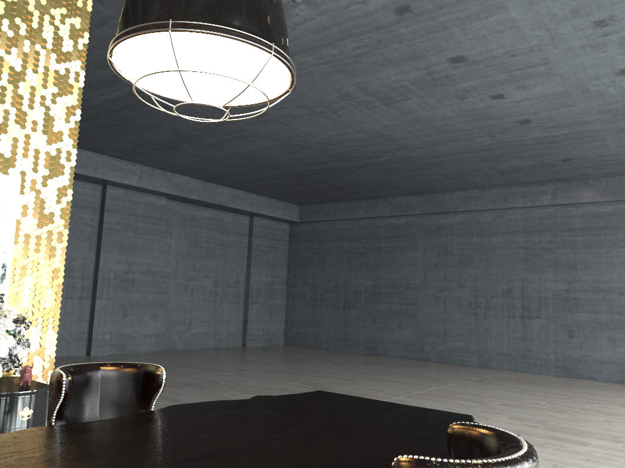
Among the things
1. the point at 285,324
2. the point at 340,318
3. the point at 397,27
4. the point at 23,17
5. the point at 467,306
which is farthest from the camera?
the point at 285,324

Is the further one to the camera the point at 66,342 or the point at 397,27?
the point at 66,342

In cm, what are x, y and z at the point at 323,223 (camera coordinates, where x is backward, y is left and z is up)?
(-1645, -32, 14)

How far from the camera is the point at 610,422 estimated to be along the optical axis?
23.4 ft

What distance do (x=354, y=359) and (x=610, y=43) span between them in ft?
31.2

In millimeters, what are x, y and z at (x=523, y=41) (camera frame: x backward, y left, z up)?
(-5919, -2313, 2046)

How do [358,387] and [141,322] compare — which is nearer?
[358,387]

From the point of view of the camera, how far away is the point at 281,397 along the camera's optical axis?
9.18 ft

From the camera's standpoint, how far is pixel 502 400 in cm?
852

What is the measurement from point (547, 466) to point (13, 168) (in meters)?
5.35

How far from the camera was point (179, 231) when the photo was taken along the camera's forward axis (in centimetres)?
1404

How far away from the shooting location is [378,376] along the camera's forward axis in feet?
34.9

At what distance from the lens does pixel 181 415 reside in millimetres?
2274

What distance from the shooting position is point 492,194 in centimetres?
1316

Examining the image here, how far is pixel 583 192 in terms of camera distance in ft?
39.1

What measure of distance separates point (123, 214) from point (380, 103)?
728 centimetres

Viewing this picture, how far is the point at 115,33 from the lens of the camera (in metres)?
6.16

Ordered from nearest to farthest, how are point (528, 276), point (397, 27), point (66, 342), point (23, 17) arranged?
point (23, 17) < point (397, 27) < point (66, 342) < point (528, 276)

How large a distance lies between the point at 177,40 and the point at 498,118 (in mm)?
7203

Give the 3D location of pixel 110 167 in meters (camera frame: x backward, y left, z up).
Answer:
(-11.78, 4.40, 1.34)

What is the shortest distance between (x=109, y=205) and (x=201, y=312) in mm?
3896

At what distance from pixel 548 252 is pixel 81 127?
1017cm
